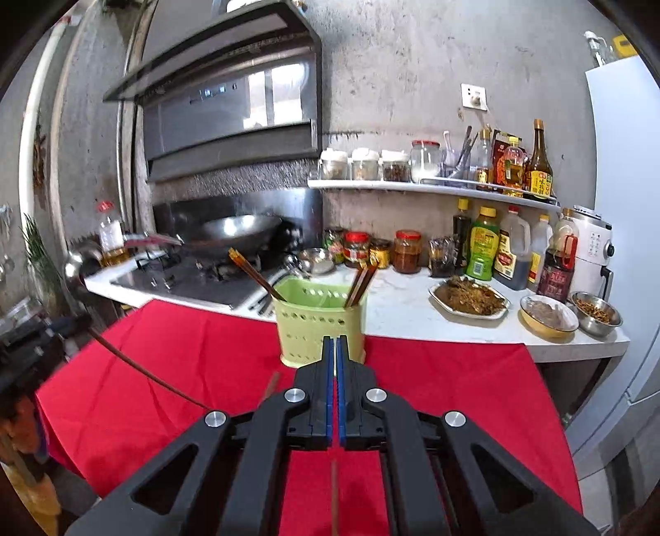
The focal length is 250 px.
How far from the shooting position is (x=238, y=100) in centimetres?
70.2

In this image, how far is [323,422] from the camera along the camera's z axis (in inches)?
2.64

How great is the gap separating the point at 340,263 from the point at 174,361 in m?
0.61

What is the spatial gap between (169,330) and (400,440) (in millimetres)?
609

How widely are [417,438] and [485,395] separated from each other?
381 millimetres

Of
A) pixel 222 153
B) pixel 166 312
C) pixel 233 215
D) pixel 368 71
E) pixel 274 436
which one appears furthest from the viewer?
pixel 233 215

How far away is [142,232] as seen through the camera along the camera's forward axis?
114.6cm

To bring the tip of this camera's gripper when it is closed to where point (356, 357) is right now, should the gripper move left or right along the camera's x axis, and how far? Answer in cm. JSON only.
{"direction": "right", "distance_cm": 3.7}

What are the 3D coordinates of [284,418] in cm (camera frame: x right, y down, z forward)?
(-1.4, 3.9, 6.4)

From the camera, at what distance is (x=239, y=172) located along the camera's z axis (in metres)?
0.88

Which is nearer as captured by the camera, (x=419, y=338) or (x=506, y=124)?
(x=419, y=338)

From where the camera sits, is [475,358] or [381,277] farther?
[381,277]

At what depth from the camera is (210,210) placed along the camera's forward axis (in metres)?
0.98

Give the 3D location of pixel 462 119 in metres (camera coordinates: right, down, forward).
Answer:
(0.421, -0.526, 0.622)

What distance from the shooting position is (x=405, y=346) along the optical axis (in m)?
0.46

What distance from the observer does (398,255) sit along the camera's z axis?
79.4 centimetres

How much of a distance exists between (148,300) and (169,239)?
227 mm

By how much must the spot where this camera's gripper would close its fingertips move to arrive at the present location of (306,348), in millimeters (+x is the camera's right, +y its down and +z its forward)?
(-44, 71, 270)

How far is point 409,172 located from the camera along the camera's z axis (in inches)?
26.57

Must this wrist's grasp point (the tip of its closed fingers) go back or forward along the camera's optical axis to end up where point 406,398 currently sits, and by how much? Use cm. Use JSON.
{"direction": "forward", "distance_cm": 22.0}

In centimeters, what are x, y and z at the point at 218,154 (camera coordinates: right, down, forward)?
(-45.2, -49.9, 83.6)

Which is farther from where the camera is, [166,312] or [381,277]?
[381,277]

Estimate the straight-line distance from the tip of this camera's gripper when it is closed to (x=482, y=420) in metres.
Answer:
0.32

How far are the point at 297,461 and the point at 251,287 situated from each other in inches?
20.68

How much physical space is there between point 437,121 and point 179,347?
3.112ft

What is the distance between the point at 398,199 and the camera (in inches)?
31.23

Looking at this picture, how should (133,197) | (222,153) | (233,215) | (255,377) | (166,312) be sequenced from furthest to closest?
(133,197), (233,215), (222,153), (166,312), (255,377)
